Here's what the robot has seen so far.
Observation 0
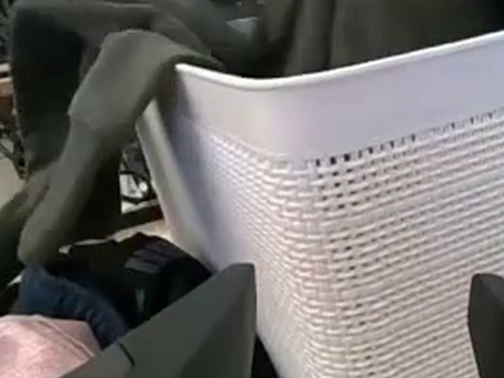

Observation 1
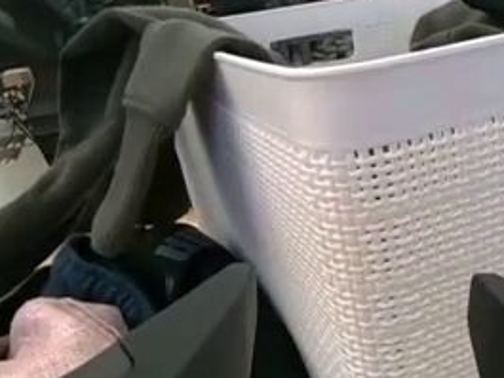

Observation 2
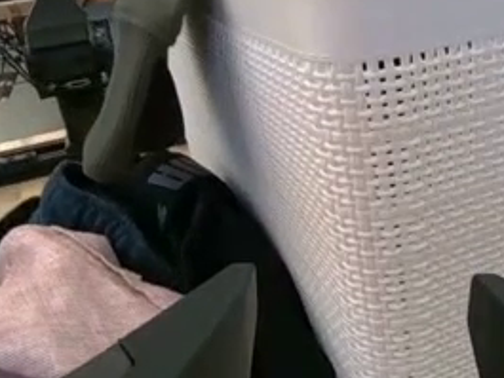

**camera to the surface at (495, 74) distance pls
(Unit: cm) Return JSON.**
{"answer_cm": 16.7}

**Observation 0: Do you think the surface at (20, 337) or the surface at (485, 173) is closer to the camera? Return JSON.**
{"answer": "surface at (485, 173)"}

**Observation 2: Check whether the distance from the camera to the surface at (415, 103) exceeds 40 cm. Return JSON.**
{"answer": false}

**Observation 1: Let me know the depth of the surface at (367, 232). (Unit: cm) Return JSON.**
{"answer_cm": 18.3}

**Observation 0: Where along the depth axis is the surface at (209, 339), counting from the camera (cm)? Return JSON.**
{"answer_cm": 8.0}

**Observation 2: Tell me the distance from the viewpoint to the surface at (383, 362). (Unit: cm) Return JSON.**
{"answer_cm": 21.1}

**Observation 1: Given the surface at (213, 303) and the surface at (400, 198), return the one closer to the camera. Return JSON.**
{"answer": "surface at (213, 303)"}

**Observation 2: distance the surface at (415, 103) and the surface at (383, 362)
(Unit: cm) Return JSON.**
{"answer_cm": 9.5}

